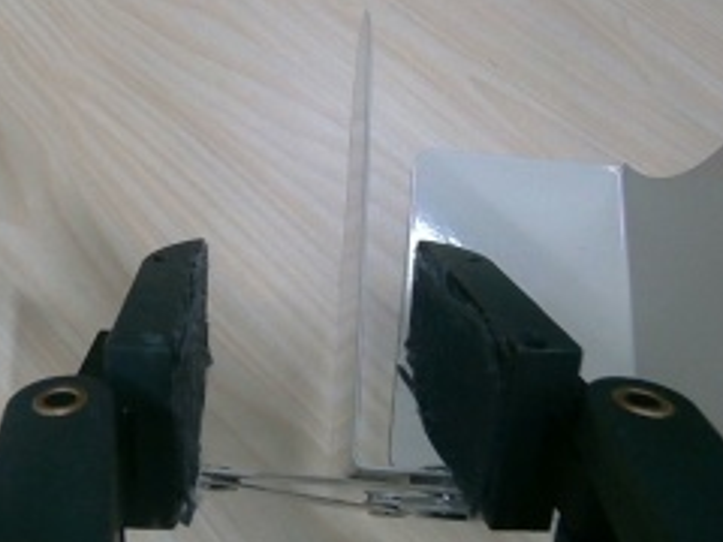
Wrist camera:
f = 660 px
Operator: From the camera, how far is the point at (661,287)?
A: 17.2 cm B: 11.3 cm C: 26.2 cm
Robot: C: 26.2 cm
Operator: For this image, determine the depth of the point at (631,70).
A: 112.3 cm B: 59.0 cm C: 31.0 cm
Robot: C: 31.0 cm
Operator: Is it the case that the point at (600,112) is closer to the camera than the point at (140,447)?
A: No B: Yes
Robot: A: No
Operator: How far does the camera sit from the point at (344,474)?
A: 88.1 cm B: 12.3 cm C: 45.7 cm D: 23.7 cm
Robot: D: 23.7 cm
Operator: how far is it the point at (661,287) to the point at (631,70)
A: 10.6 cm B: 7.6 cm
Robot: A: 10.6 cm
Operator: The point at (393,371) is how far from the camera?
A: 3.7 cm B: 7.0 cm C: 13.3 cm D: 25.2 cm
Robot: D: 25.2 cm
